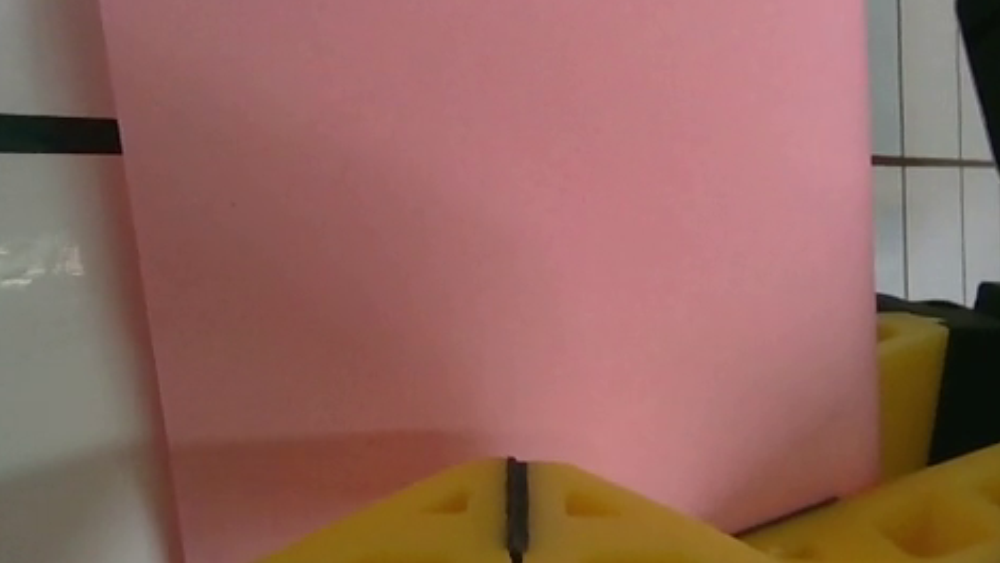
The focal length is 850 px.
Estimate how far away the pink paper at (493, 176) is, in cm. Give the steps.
Actual size: about 8.9 cm
Edge pixels: (135, 215), (866, 137)
Apparent size = sqrt((866 - 135)^2 + (215 - 137)^2) = 735 px
Depth = focal length * actual size / apparent size = 850 * 8.9 / 735 = 10.3 cm
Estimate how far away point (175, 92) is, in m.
0.088
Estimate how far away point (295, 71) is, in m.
0.091
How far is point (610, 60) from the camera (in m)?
0.099
